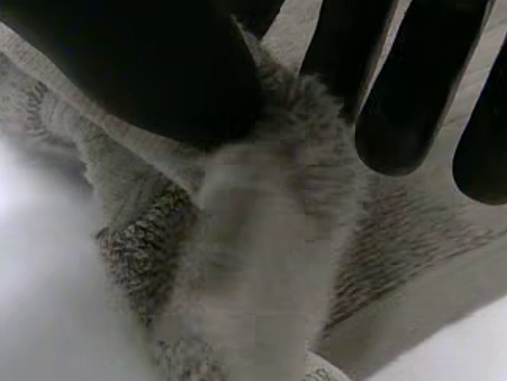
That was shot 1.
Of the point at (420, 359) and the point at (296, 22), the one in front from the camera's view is the point at (420, 359).
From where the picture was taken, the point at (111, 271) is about 162 millimetres away.
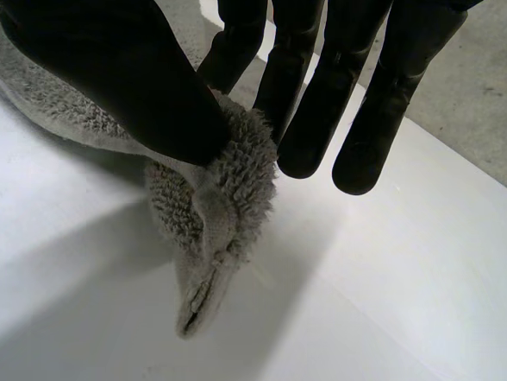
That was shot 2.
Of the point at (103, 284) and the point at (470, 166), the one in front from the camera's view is the point at (103, 284).
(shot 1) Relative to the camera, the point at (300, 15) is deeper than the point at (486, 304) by 33 millimetres.
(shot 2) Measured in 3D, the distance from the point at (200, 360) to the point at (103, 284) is 45 millimetres.
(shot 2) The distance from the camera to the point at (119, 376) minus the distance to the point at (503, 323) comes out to -128 millimetres.
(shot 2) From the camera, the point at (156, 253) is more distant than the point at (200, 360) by 21 millimetres.
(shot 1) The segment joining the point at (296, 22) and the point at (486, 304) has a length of 127 millimetres.
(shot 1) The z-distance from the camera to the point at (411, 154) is 128 millimetres.
